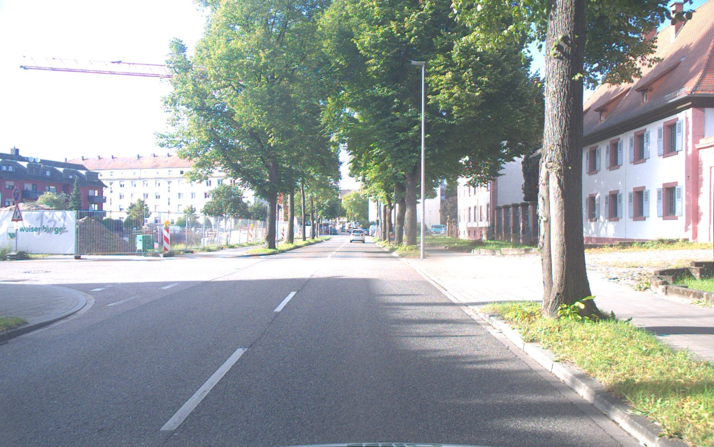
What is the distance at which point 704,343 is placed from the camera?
728 cm

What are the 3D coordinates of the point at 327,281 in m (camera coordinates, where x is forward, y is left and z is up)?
(15.37, 0.91, -1.49)

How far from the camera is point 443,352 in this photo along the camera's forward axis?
7.07m

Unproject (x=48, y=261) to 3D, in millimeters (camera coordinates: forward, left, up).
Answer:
(24945, 13049, -1640)

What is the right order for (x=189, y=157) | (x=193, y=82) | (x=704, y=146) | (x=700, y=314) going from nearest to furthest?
1. (x=700, y=314)
2. (x=704, y=146)
3. (x=193, y=82)
4. (x=189, y=157)

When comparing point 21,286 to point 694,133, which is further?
point 694,133

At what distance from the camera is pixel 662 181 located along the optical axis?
30231 mm

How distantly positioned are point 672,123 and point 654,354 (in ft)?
88.9

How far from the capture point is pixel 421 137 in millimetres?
30980

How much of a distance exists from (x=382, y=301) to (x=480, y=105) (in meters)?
19.4

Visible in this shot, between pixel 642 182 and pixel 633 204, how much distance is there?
4.86 feet

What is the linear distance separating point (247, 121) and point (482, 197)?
47545mm

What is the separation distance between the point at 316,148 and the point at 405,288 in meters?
32.5

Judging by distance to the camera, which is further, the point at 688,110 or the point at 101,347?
the point at 688,110

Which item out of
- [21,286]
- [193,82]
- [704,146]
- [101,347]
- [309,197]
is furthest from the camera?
[309,197]

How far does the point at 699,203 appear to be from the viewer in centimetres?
2736

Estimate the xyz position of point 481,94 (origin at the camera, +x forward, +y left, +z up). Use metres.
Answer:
(27.11, -5.37, 5.37)

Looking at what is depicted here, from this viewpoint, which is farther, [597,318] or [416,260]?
[416,260]

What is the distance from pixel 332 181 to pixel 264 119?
149 feet

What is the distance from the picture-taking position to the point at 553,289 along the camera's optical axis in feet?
26.6

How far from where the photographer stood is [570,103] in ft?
26.1

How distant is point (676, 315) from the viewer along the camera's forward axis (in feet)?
30.9

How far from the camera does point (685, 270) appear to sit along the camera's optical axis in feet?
48.6
